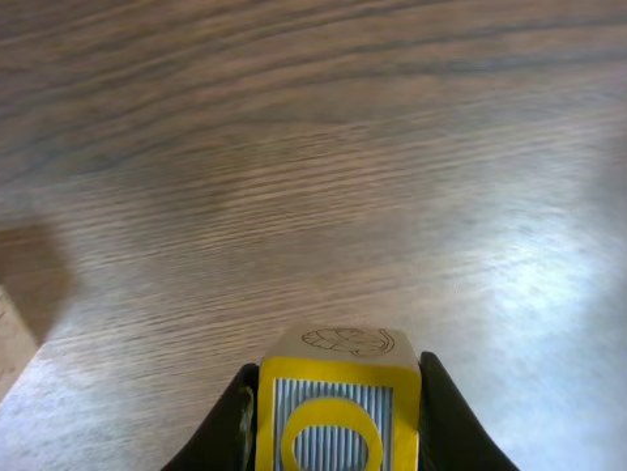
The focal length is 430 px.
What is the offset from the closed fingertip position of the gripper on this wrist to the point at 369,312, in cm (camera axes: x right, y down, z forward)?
(1.9, -0.5, 6.6)

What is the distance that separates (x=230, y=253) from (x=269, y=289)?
0.020m

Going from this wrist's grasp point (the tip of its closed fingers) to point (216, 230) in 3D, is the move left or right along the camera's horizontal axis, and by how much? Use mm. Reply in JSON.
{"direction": "left", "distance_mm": 34}

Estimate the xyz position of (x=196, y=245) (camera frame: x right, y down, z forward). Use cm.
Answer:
(-3.9, 0.3, 14.3)

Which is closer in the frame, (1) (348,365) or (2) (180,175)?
(1) (348,365)

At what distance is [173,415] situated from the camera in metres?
0.174

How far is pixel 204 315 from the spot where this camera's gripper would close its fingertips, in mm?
73

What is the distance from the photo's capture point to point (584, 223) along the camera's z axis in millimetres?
153

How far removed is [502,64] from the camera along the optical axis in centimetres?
12.6

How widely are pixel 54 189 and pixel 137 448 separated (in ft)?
0.376

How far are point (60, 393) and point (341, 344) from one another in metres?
0.132

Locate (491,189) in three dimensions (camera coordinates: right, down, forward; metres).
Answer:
(0.061, -0.016, 0.143)

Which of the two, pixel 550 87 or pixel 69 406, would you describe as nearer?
pixel 550 87

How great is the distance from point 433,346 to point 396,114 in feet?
0.312

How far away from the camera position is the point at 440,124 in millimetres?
133

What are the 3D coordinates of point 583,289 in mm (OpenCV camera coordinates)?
(109, 22, 166)

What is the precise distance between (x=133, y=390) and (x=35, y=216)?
0.249ft

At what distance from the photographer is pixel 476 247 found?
0.153 m

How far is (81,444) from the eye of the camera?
0.578 ft

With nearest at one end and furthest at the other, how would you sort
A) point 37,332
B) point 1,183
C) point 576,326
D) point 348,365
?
1. point 348,365
2. point 1,183
3. point 37,332
4. point 576,326

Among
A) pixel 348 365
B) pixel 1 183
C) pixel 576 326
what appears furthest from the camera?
pixel 576 326

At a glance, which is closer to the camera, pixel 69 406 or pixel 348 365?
pixel 348 365

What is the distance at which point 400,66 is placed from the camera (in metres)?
0.124

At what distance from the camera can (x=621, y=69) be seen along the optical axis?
0.130 m

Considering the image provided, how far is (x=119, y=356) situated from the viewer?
0.522 ft

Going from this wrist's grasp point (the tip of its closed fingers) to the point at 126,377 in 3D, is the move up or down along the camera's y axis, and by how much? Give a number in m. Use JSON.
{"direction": "down", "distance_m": 0.020}

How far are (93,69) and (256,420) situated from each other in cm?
10.2
